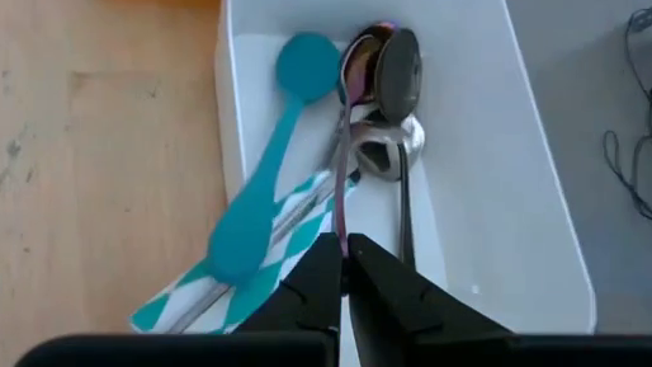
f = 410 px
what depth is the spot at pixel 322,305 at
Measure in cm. Approx. 6.7 centimeters
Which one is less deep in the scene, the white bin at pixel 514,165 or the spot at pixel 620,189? The white bin at pixel 514,165
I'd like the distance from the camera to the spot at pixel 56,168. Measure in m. Approx. 0.177 meters
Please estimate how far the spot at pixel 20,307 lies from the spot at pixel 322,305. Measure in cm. Approx. 15.7 centimeters
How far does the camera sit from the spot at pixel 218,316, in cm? Approx. 11.7 centimeters
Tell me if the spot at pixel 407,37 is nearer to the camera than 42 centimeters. Yes
